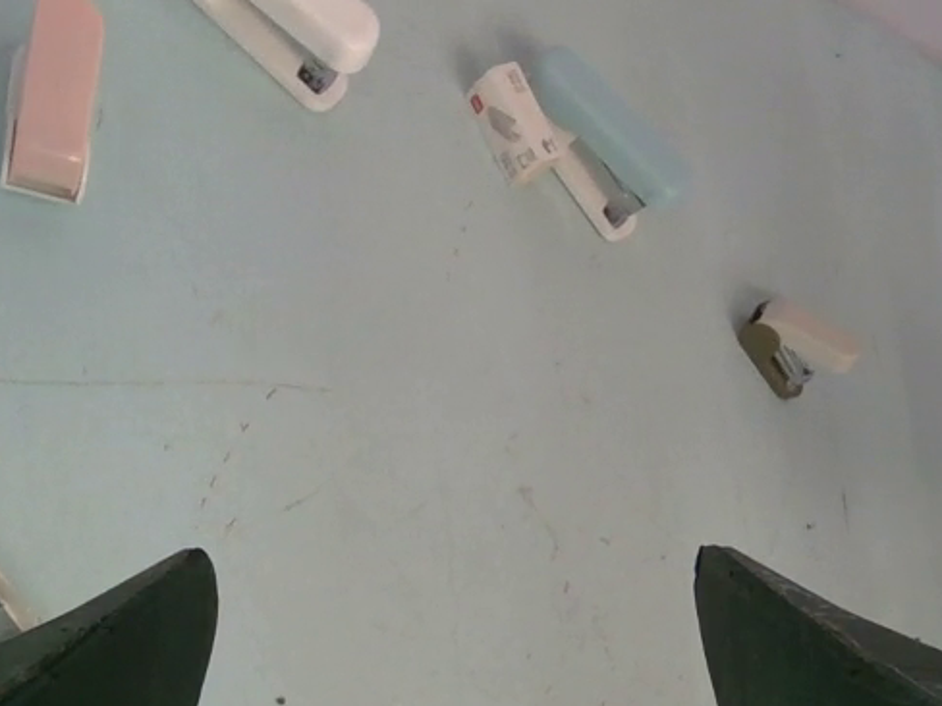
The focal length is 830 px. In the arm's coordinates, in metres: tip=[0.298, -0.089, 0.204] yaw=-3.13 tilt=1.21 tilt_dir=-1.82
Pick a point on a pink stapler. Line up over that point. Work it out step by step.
Pink stapler: at (56, 58)
Where the gripper would land: (167, 622)
Gap right in the image ~ -0.065 m
Gap up in the image ~ 0.182 m
Image right, in the arm's axes = (cos(yaw), sin(yaw)) = (cos(-3.13), sin(-3.13)) = (-1.000, -0.012)
Image up, in the arm's axes = (-sin(yaw), cos(yaw)) = (0.012, -1.000)
Move = gap right * image right + gap up * image up = -0.065 * (-1.000, -0.012) + 0.182 * (0.012, -1.000) = (0.067, -0.181) m
Goal = tip + move = (0.298, -0.089) + (0.067, -0.181) = (0.365, -0.270) m
Length of the move = sqrt(0.067**2 + (-0.181)**2) = 0.193 m
Lined up already (within 0.02 m)? 0.193 >= 0.02, so no
